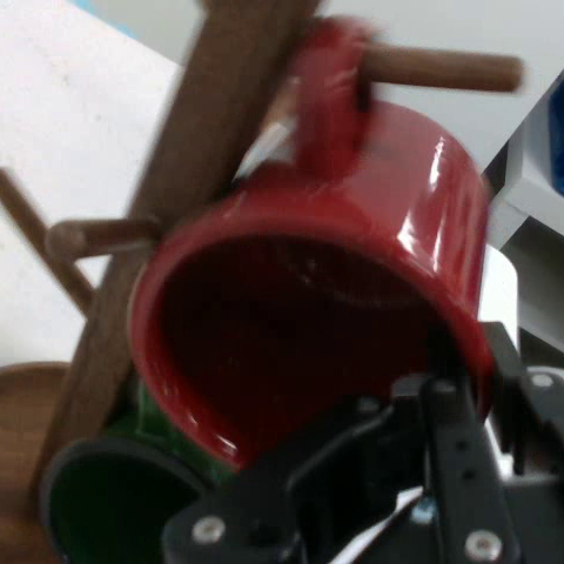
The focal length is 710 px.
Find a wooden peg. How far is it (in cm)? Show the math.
Pixel: (442, 67)
Edges: (364, 61), (523, 77)
Span in pixels = √((523 - 364)² + (77 - 61)²) = 160 px
Physical span ≈ 3.7 cm
Distance = focal length × physical span / span in pixels = 710 × 3.7 / 160 = 16.4 cm
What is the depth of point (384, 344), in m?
0.236
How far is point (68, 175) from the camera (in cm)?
47.9
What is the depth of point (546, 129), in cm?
129.5
